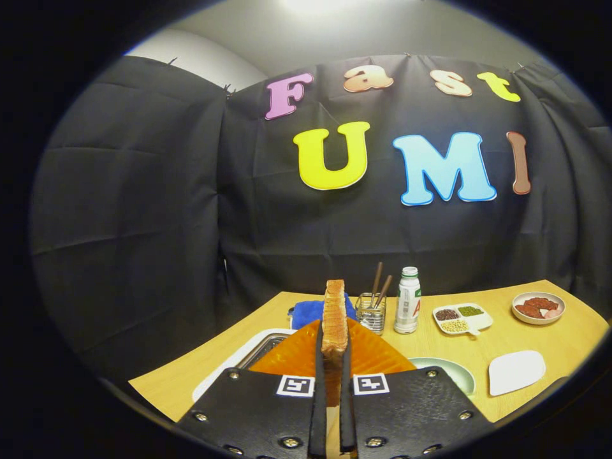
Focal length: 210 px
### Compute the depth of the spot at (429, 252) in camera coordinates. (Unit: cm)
63.7 cm

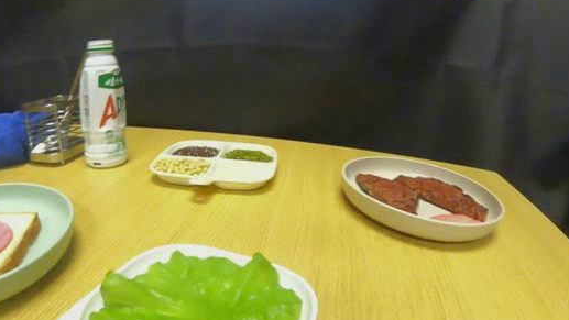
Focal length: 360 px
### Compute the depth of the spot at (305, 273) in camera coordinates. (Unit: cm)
28.5 cm

